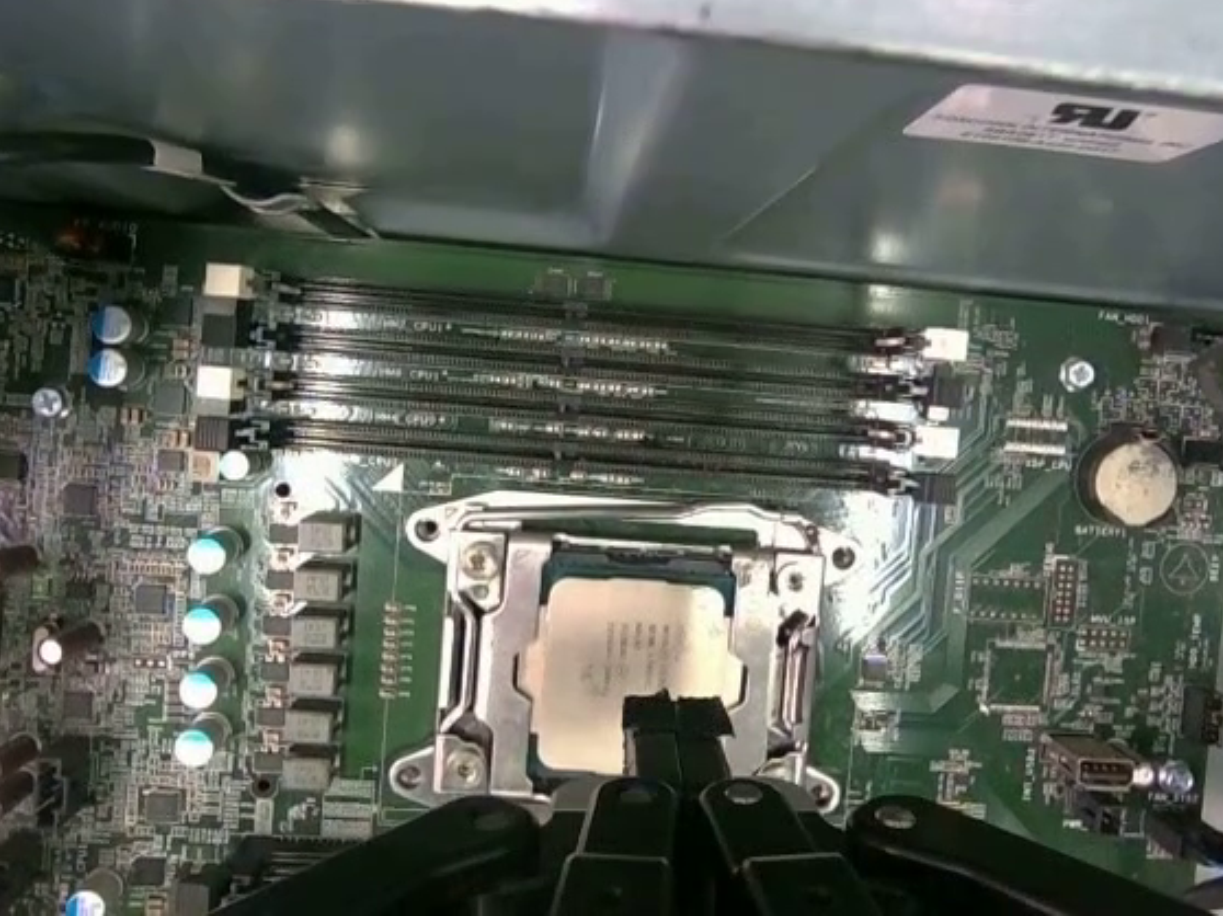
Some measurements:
Prompt: Held up as a printed transparency and seen from its reverse side, which side of the cpu would the round coin battery at (1129, 478) be on, right or left?
Response: Left

Prompt: If you stuck a marker halfway between the cpu and the round coin battery at (1129, 478), which side of the marker would the cpu be on, right or left?
Response: Left

